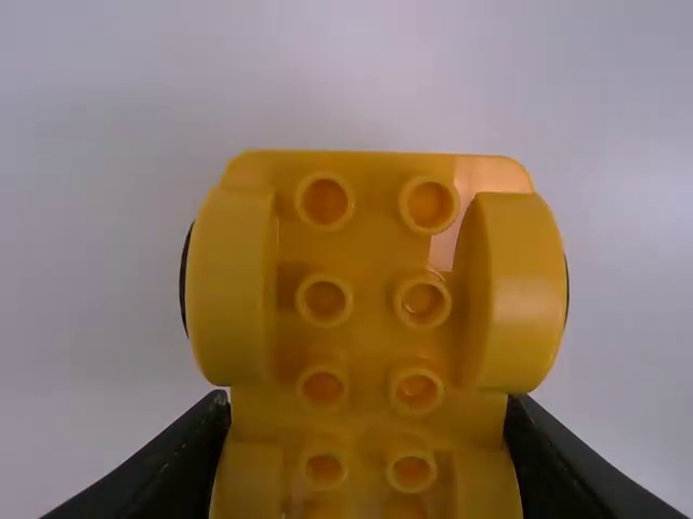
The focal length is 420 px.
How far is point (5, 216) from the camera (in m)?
0.128
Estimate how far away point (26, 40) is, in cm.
11.6
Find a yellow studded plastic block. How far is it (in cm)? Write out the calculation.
Position in the image: (371, 348)
Endpoints: (190, 334), (560, 334)
Apparent span = 560 - 190 = 370 px
Physical span ≈ 5.9 cm
Distance from the camera = focal length × physical span / apparent span = 420 × 5.9 / 370 = 6.7 cm
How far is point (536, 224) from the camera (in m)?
0.069
